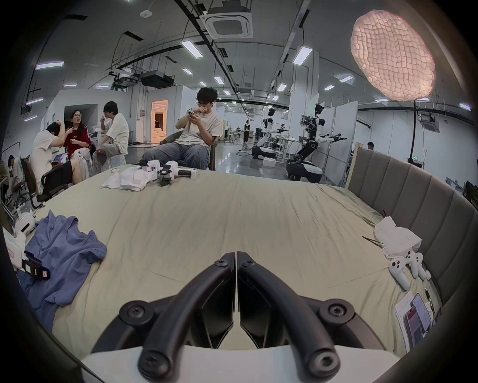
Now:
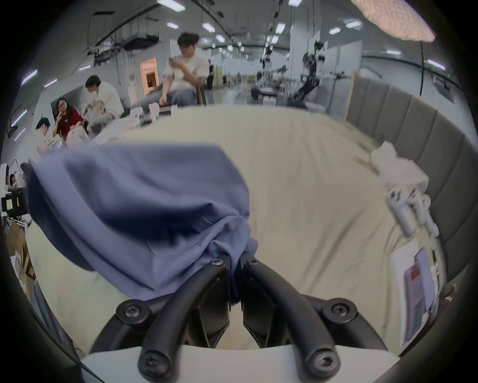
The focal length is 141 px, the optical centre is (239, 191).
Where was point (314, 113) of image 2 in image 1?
[321, 186]
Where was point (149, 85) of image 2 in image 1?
[156, 125]
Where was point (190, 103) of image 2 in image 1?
[205, 165]
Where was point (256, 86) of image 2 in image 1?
[257, 146]
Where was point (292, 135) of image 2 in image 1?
[314, 222]
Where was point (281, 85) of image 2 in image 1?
[278, 143]
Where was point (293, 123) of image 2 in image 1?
[311, 205]
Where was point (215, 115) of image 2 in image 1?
[239, 191]
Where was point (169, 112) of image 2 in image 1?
[188, 174]
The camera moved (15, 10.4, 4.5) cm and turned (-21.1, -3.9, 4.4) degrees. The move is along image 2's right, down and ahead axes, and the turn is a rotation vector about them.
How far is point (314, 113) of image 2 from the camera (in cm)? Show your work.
In image 1: (321, 186)
Lens distortion: too large to triangulate
Depth by eye ~ 71.8 cm
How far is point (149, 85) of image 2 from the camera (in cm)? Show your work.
In image 1: (156, 125)
Lens distortion: too large to triangulate
Depth by eye ~ 471.0 cm
